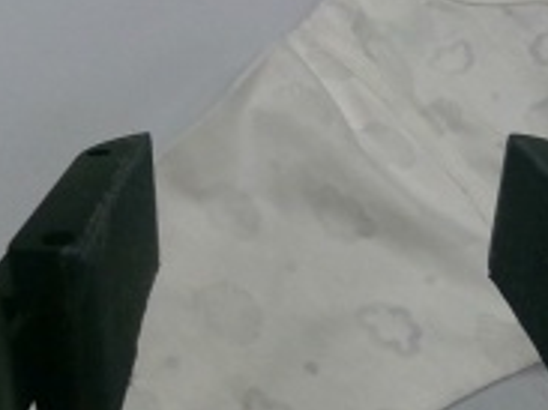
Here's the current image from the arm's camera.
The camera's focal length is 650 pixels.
Q1. For this photo, is the surface at (85, 267) or the surface at (253, 112) closer to the camera? Return JSON.
A1. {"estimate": "surface at (85, 267)"}

Q2. Compute the depth of the surface at (486, 282) in camera coordinates. Measure in centimeters. Return JSON.
A2. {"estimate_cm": 19}

Q3. Depth estimate for the surface at (256, 360), please. Measure in centimeters. Return JSON.
A3. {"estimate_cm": 17}

